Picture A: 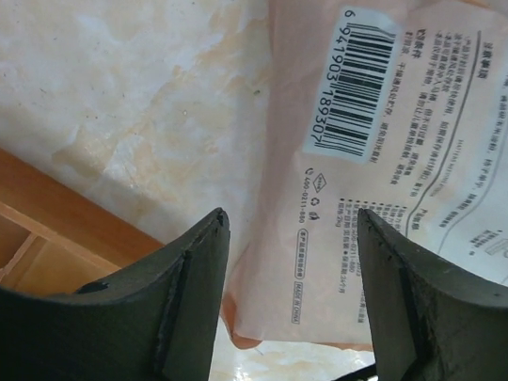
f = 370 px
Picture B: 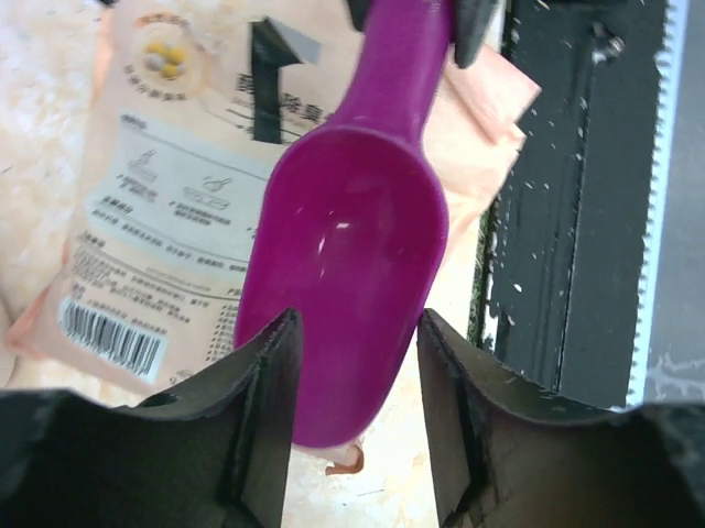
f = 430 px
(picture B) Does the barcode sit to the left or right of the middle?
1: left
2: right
1
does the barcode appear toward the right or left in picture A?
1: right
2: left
1
